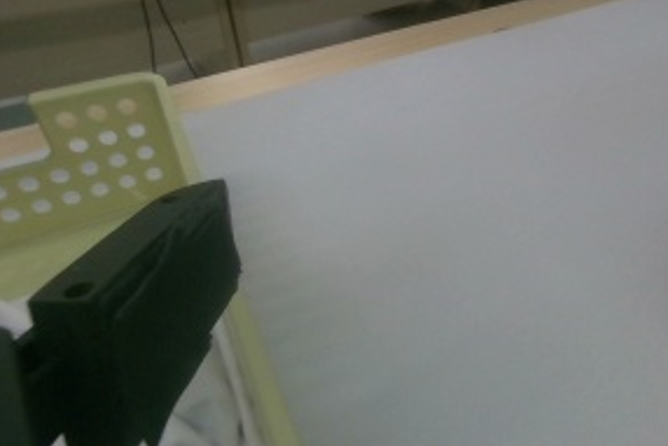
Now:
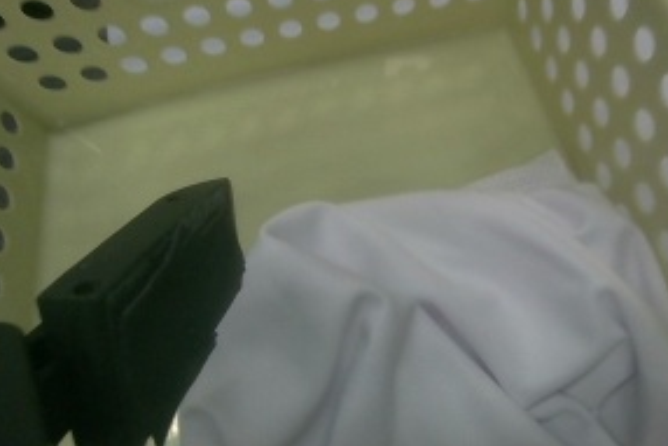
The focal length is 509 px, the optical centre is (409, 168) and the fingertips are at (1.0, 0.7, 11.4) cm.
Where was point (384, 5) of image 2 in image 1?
[84, 191]
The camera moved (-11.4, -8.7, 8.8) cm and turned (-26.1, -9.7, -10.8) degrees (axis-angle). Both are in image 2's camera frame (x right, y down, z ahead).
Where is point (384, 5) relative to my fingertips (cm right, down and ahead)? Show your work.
In image 1: (84, 191)
Lens distortion: small
Without the rotation = (84, 191) rotated by (26.1, 9.7, 10.8) degrees = (191, -101)
Shift in x = 191 - 384 = -193 px
Pixels from centre = 191 - 409 = -218 px
Depth = (focal length * move right - pixels from centre * move ahead) / shift = (509 * (-11.4) - (-218) * 8.8) / (-193) = (-5802.6 - (-1918.4)) / (-193) = -3884.2 / (-193) = 20.1 cm
Right of the camera = (x - centre x) * depth / focal length = (384 - 409) * 20.1 / 509 = -1.0 cm
Down from the camera = (y - centre y) * depth / focal length = (5 - 168) * 20.1 / 509 = -6.4 cm
Offset = (right, down, depth) - fingertips = (-1.0, -6.4, 20.1) - (1.0, 0.7, 11.4) = (-2.0, -7.1, 8.7) cm
Is that point where the fingertips would close? no
